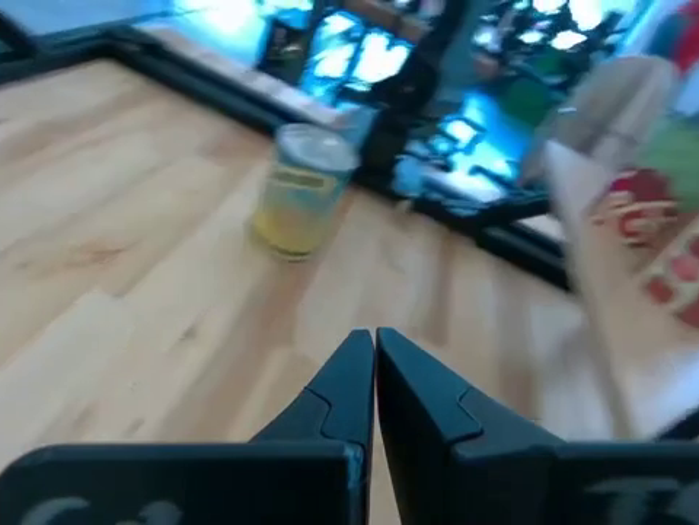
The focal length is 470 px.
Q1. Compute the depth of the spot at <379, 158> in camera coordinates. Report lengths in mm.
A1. The camera is 565 mm from the spot at <379, 158>.

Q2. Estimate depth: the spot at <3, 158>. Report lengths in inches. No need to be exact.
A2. Maybe 15 in.

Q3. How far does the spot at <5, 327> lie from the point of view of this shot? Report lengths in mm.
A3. About 268 mm.

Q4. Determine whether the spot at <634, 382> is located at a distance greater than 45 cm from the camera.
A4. No.

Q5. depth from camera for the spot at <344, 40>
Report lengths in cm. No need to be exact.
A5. Somewhere near 267 cm.

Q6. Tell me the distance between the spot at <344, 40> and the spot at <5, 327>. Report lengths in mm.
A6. I get 2729 mm.

